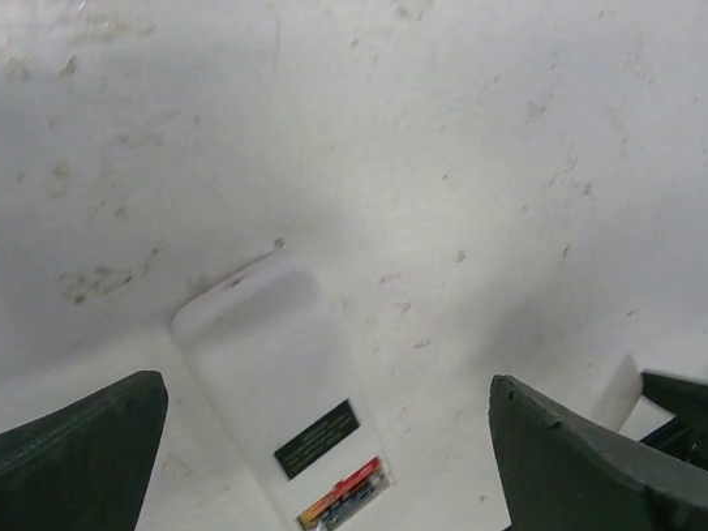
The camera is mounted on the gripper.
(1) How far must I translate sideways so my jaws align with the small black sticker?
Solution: left: 1.4 centimetres
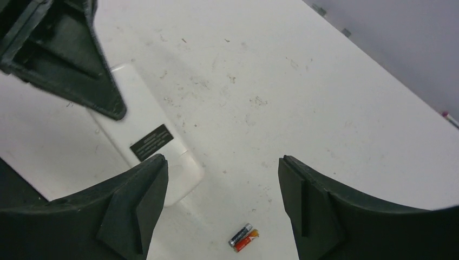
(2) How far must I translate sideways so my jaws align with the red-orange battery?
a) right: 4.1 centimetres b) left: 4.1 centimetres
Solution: a
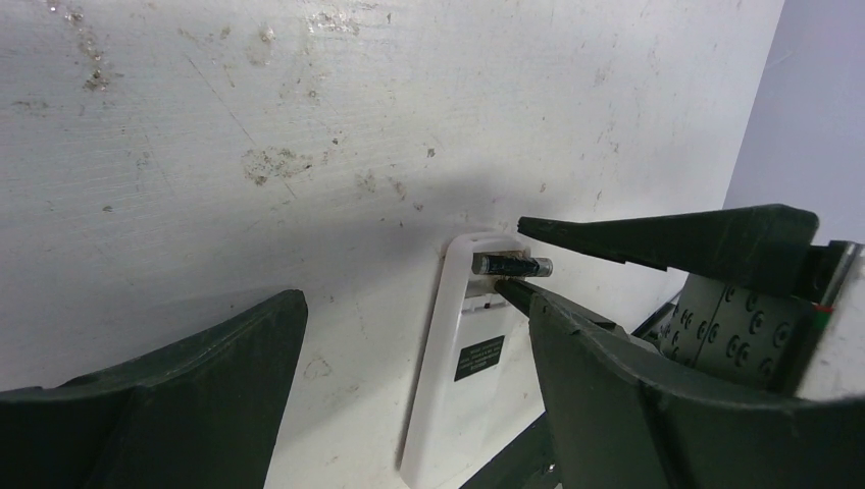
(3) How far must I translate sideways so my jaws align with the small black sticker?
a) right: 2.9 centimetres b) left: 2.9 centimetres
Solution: a
